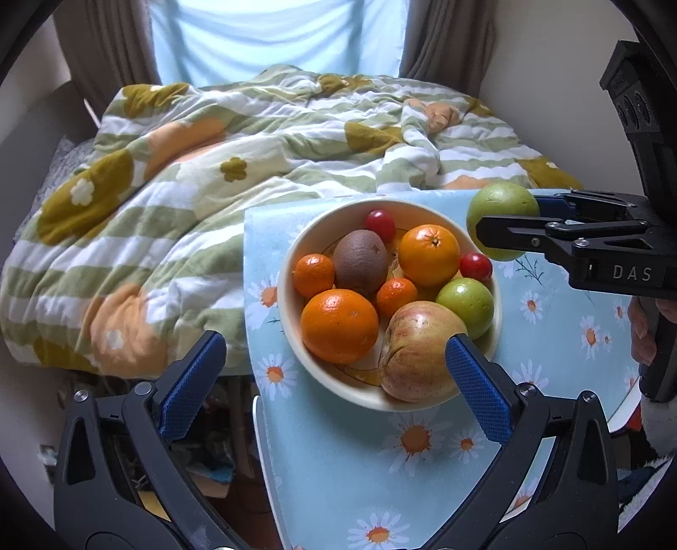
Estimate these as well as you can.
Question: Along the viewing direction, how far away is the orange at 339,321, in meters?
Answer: 0.173 meters

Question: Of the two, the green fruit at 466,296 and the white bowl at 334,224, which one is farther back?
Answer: the white bowl

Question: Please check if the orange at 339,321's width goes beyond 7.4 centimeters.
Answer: no

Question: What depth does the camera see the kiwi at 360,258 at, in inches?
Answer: 8.4 inches

